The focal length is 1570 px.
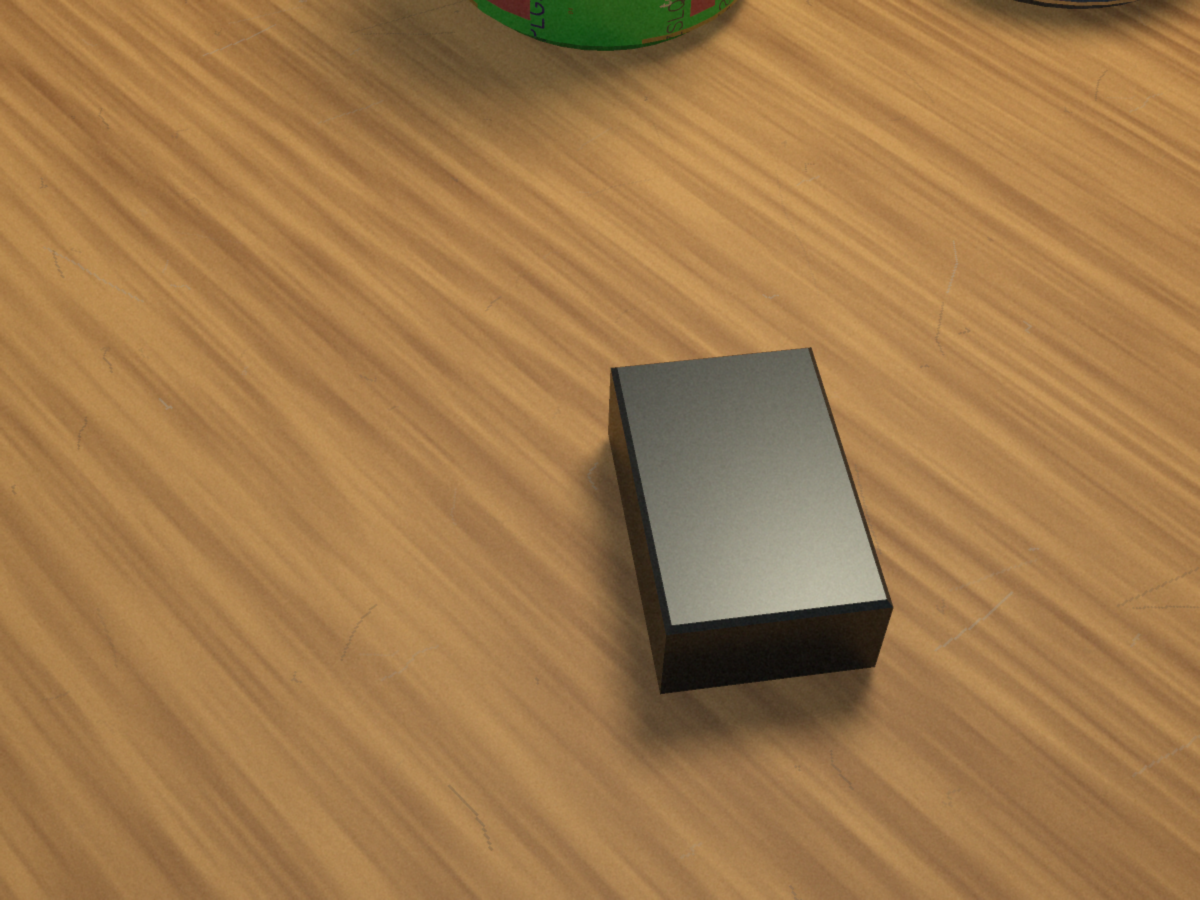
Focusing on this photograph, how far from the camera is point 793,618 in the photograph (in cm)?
26.0

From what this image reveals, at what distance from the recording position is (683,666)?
0.876 ft

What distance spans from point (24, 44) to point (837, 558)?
0.802ft

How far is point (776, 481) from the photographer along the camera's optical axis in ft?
0.907

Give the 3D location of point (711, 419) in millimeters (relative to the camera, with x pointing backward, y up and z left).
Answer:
(-285, 6, -20)

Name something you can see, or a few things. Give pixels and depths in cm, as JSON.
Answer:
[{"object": "block", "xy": [744, 521], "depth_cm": 27.1}]

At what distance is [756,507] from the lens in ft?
0.895

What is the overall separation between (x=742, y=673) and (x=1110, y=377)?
0.357 feet

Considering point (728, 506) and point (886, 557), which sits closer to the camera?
point (728, 506)

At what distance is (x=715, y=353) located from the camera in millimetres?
324

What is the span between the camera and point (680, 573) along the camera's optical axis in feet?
0.866

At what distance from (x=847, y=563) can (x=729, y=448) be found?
31 millimetres

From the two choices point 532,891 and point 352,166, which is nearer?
point 532,891

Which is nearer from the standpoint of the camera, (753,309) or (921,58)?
(753,309)

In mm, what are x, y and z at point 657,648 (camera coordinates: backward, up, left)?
(-270, -34, -10)

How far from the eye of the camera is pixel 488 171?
0.357 m

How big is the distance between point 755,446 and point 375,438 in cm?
7.7

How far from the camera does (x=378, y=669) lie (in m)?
0.277
